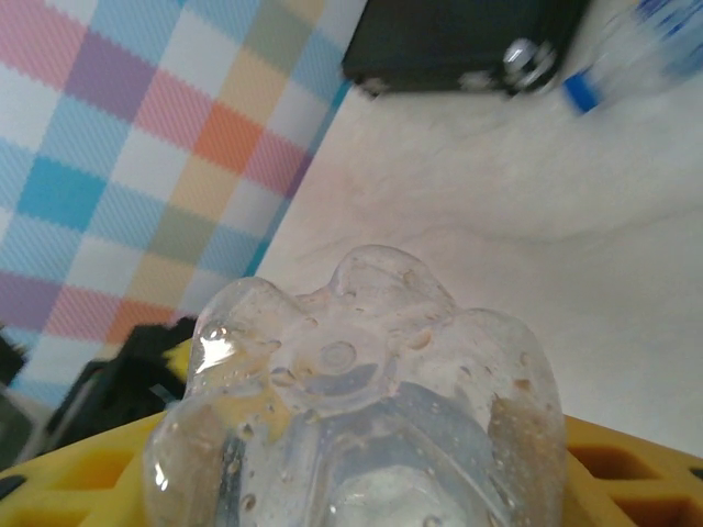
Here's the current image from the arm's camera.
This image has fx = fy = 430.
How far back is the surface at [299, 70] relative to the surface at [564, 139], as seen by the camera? 30.6 cm
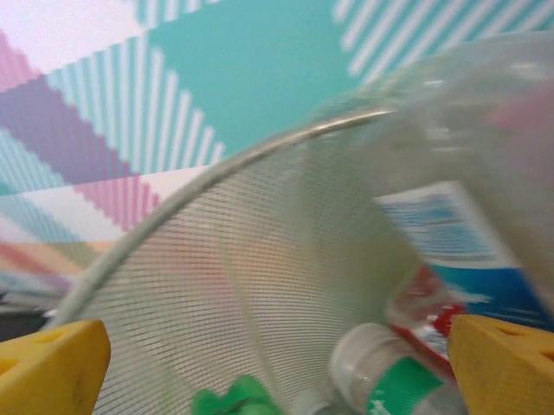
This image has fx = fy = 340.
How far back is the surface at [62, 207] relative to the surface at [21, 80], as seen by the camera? 12.9 cm
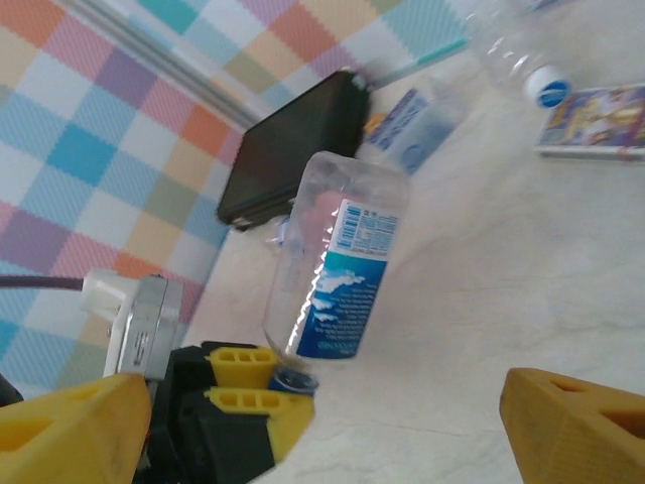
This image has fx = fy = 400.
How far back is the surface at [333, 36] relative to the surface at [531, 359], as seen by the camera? 32.1 cm
